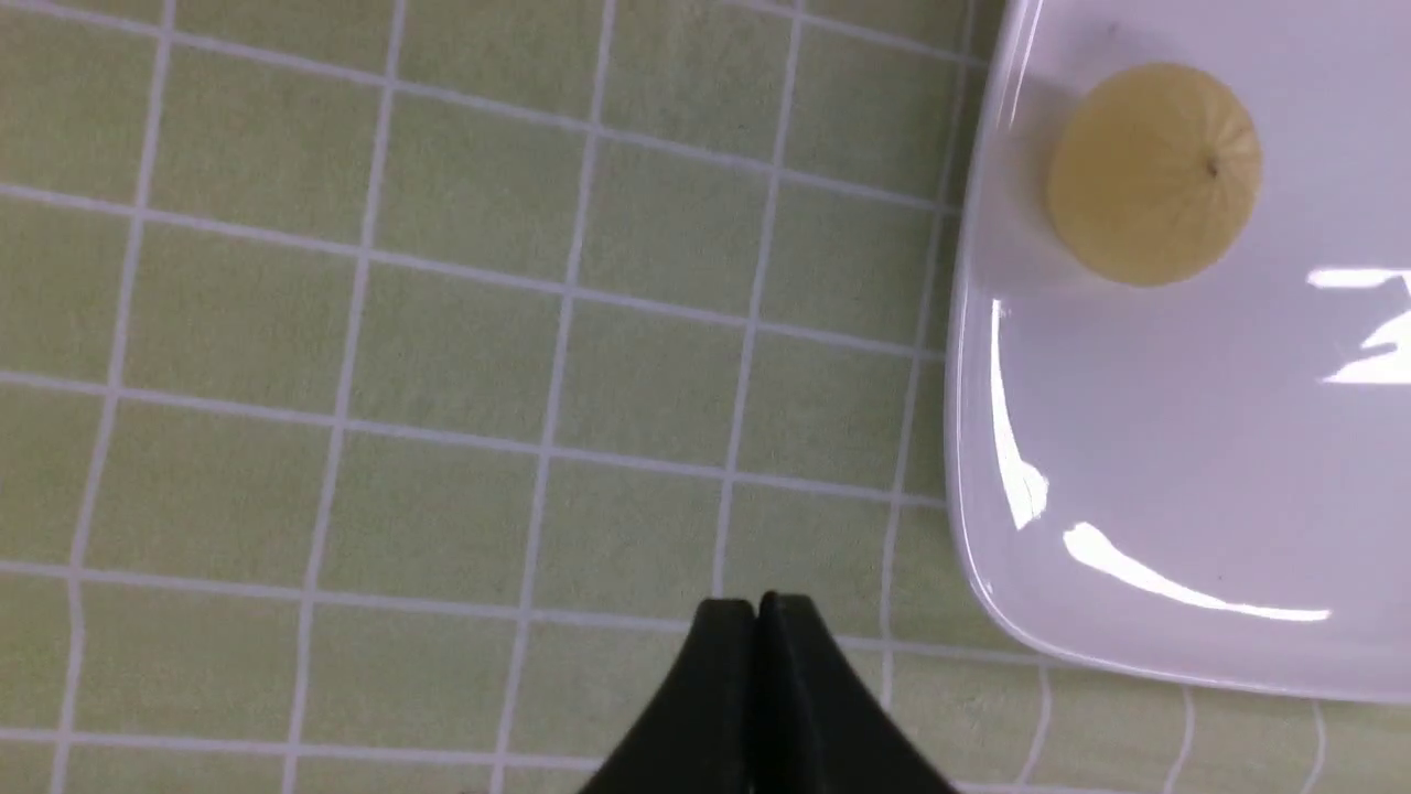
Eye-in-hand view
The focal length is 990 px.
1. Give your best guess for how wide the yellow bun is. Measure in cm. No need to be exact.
5
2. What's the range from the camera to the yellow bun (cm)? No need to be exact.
24
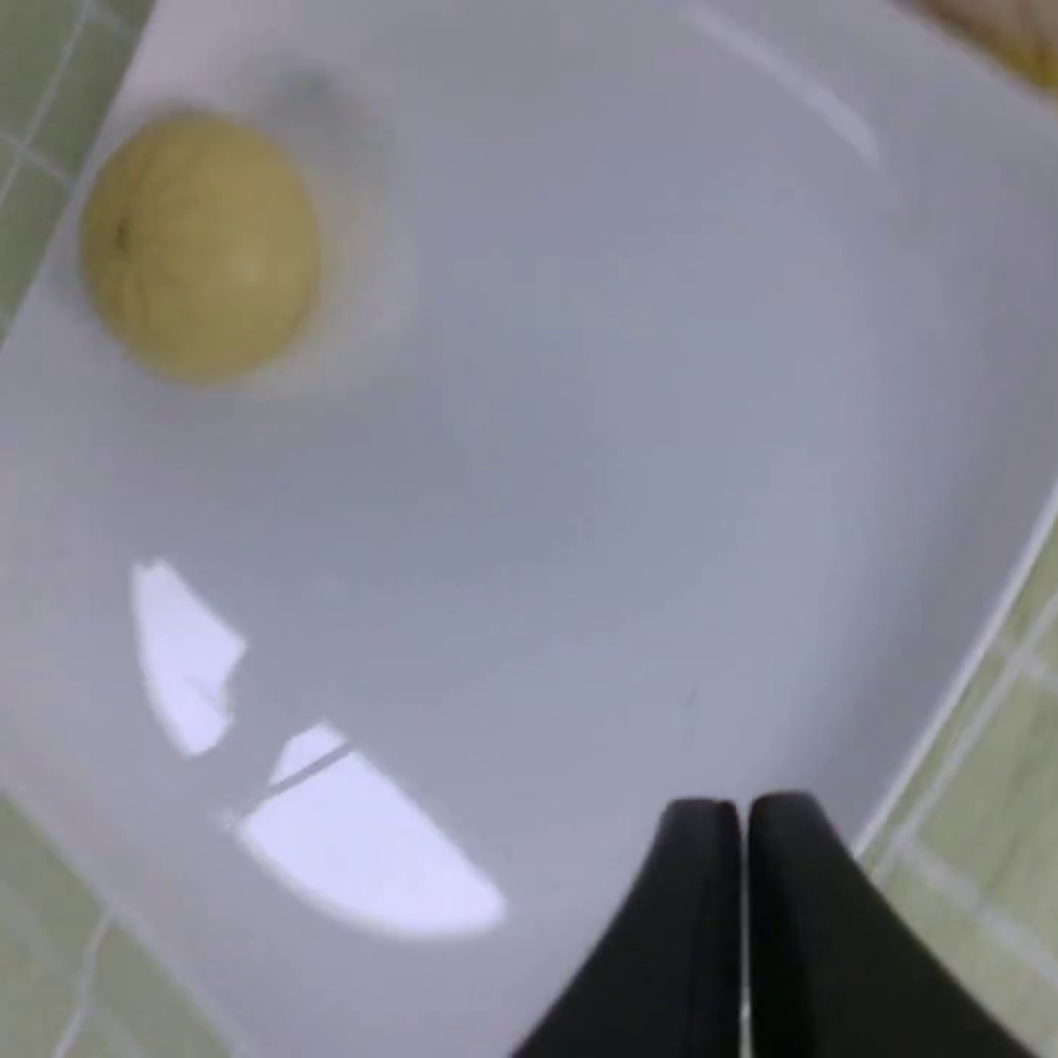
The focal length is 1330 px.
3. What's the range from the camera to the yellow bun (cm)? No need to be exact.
28
